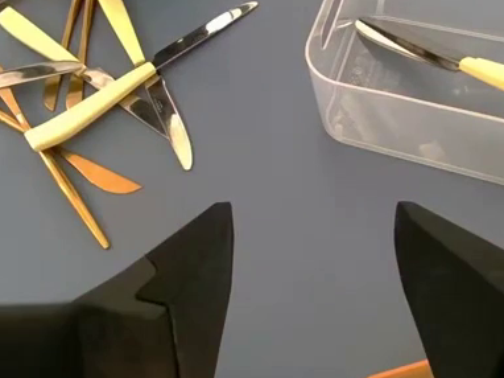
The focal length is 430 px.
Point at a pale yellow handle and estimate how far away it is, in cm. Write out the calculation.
Pixel: (56, 131)
Edge pixels: (30, 145), (155, 71)
Size in the image = √((155 − 30)² + (145 − 71)²) = 145 px
Physical size ≈ 10.8 cm
Distance = focal length × physical size ÷ size in the image = 430 × 10.8 ÷ 145 = 32.0 cm
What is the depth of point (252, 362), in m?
0.25
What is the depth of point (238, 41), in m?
0.36
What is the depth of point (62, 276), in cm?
28.7
